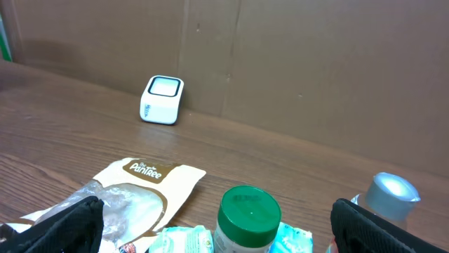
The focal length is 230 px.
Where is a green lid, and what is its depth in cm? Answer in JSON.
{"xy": [250, 213], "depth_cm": 23.0}
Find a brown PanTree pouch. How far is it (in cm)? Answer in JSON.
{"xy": [142, 187], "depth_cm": 31.0}
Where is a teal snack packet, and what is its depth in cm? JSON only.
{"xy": [293, 241], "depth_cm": 27.6}
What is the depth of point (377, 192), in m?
0.183
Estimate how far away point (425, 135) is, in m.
0.522
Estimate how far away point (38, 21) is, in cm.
73.3
